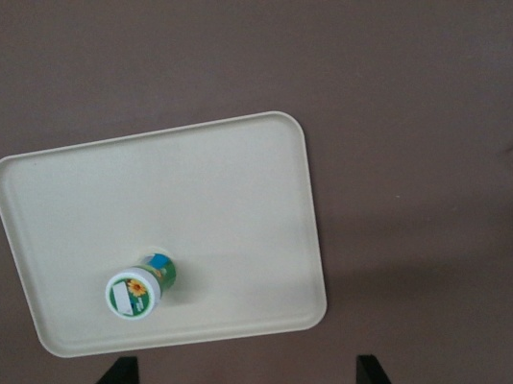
Suppose a robot must pull the green gum, not push it, so it ends up further off-centre in the image. Which side of the green gum should the gripper hold, left or right?
Answer:
Left
If only the left half of the picture were kept, would the green gum be cropped out?
Answer:
No
